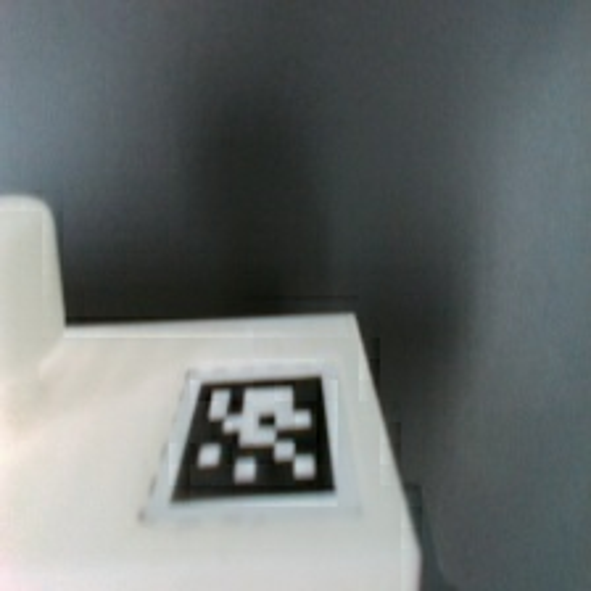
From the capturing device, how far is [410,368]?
4.23 inches

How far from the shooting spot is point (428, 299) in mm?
105

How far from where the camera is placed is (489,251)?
0.10m

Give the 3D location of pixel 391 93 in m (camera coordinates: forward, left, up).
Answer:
(0.097, -0.021, 0.026)

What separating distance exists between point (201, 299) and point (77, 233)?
29mm

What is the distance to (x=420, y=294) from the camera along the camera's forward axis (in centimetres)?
10.5

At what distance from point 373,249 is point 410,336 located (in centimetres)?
1.6

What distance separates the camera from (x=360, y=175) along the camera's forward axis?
9.9 centimetres

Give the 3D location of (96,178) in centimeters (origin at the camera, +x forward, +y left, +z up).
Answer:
(9.5, 4.6, 1.4)

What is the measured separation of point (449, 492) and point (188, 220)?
0.08 meters

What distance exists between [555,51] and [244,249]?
0.258 feet

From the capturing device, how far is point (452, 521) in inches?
4.52

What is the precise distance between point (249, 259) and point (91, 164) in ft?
0.12

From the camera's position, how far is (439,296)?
10.5 centimetres

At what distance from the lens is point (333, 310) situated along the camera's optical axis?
10.4 cm

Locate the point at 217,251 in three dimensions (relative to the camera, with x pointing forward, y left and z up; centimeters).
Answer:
(9.9, 2.0, 0.5)

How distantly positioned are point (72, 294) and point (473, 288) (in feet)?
0.32

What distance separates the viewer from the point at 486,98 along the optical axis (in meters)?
0.10
